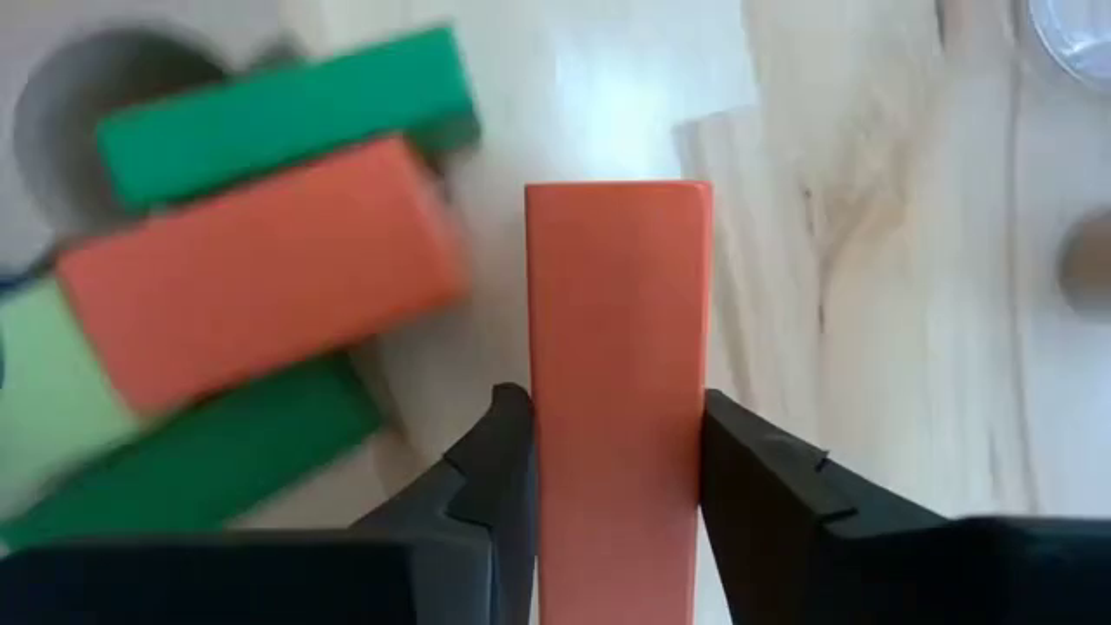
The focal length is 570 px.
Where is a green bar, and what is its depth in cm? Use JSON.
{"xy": [186, 144], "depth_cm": 9.0}
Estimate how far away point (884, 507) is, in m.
0.062
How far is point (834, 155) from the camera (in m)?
0.129
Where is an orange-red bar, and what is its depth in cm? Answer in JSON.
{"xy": [618, 233], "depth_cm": 8.7}
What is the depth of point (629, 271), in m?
0.088
